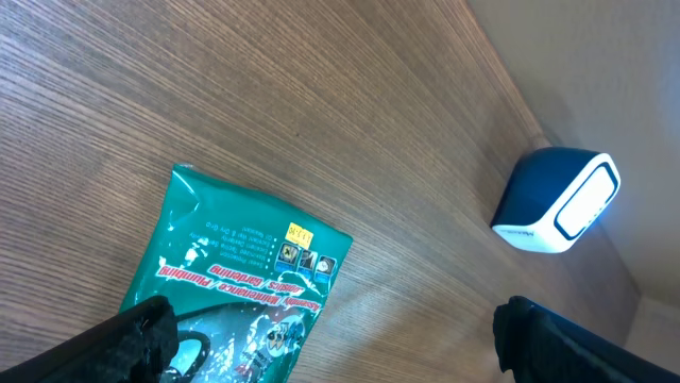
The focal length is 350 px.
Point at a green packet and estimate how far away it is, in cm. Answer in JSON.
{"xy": [244, 256], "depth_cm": 22.0}
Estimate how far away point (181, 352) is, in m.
0.21
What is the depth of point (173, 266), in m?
0.20
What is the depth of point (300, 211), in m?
0.25
